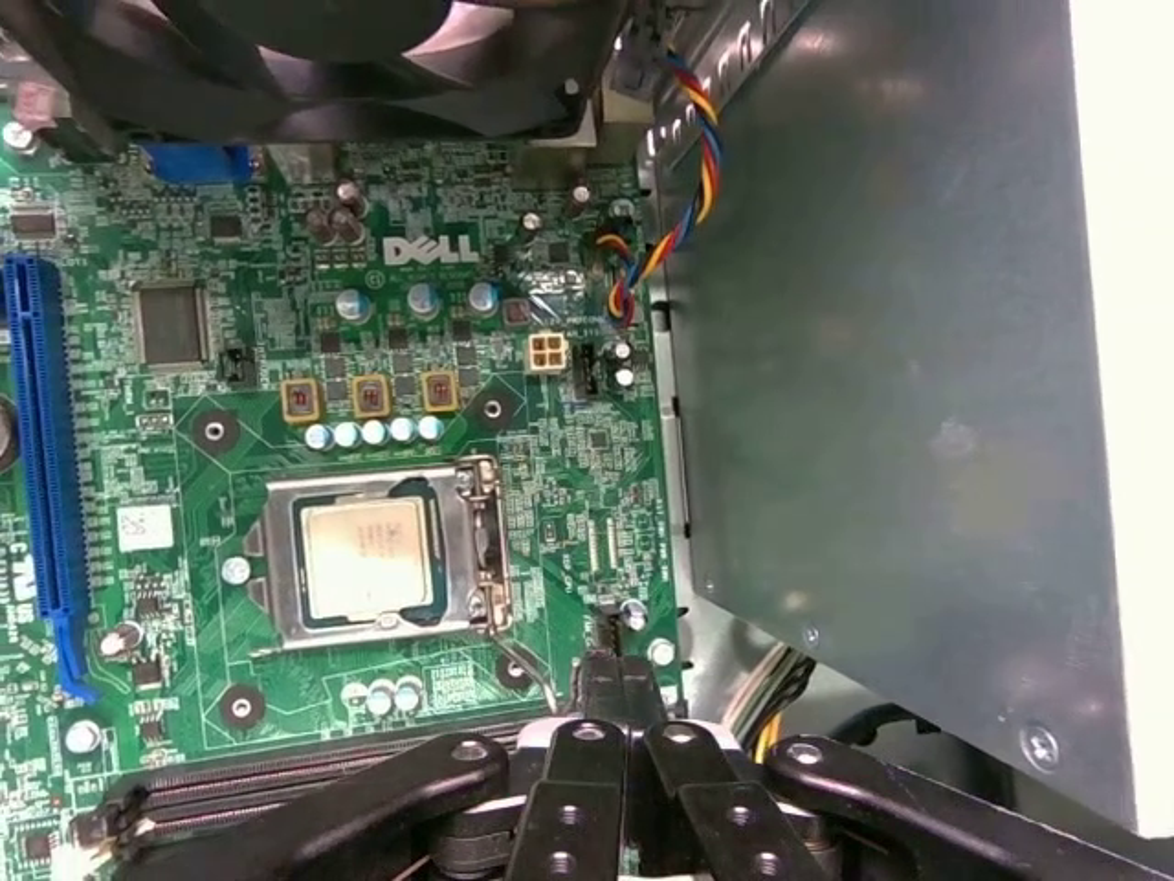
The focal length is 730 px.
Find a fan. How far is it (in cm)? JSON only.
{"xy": [213, 72], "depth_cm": 13.7}
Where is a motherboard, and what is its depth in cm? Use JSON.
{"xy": [332, 463], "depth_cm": 20.1}
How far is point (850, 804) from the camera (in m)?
0.097
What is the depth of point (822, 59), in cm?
13.1
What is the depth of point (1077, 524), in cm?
8.7
